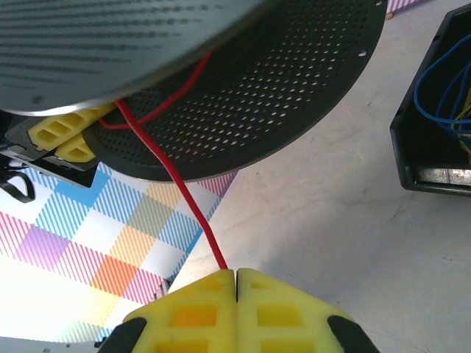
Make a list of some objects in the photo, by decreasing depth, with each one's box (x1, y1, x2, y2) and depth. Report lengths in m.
- colorful checkered cloth: [0, 164, 236, 342], 0.680 m
- yellow cable: [451, 88, 471, 164], 0.286 m
- black plastic tray: [391, 4, 471, 196], 0.283 m
- blue cable: [436, 63, 471, 140], 0.267 m
- black plastic tray: [0, 111, 97, 188], 0.229 m

